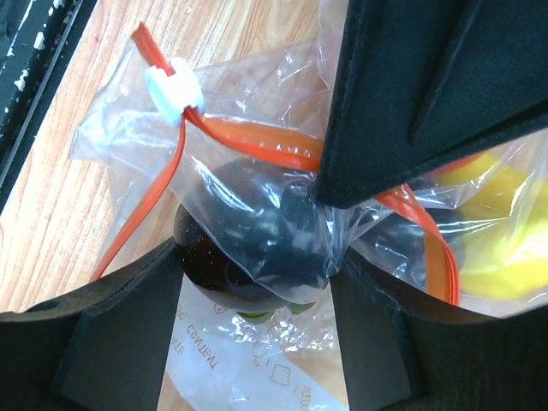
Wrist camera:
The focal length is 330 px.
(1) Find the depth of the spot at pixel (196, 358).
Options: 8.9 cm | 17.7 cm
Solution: 17.7 cm
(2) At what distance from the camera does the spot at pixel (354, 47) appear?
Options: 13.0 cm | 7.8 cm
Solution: 7.8 cm
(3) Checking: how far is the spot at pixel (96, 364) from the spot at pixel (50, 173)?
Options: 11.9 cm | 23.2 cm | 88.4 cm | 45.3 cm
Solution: 11.9 cm
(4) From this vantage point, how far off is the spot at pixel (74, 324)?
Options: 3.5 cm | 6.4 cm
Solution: 6.4 cm
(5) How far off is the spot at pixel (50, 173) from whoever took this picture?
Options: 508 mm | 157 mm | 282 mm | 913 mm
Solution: 157 mm
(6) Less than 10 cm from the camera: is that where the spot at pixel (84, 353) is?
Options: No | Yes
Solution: Yes
